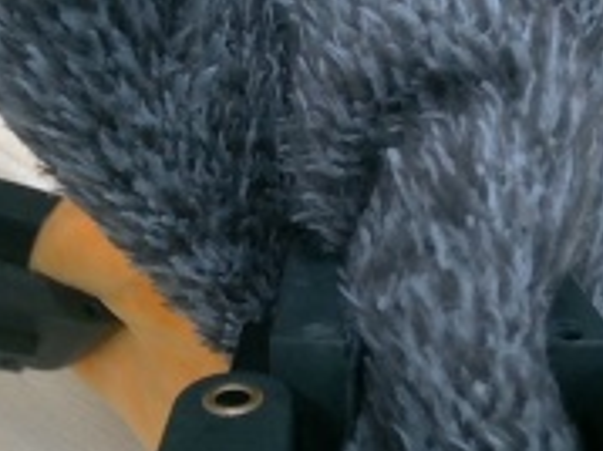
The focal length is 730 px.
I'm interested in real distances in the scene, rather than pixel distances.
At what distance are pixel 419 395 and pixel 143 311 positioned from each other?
0.250ft

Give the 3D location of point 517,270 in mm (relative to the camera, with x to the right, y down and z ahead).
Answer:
(22, 5, 73)

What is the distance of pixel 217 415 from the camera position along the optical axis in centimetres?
6.9

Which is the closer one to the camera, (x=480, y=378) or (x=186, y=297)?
(x=480, y=378)

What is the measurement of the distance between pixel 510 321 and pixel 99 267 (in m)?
0.087

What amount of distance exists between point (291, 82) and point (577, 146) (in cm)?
3.3

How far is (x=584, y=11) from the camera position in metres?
0.083

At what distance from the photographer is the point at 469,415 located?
0.069 m

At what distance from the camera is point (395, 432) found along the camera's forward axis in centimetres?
7.2

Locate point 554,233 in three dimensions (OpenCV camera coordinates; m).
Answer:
(0.027, 0.001, 0.075)

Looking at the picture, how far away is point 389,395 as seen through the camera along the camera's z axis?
7.3 cm

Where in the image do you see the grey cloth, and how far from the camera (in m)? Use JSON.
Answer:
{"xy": [378, 85], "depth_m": 0.080}

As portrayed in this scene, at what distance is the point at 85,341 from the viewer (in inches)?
5.84

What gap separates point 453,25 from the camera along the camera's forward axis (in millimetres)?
77

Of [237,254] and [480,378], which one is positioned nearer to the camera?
[480,378]

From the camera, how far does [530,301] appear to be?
73 mm

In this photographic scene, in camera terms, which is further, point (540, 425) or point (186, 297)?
point (186, 297)
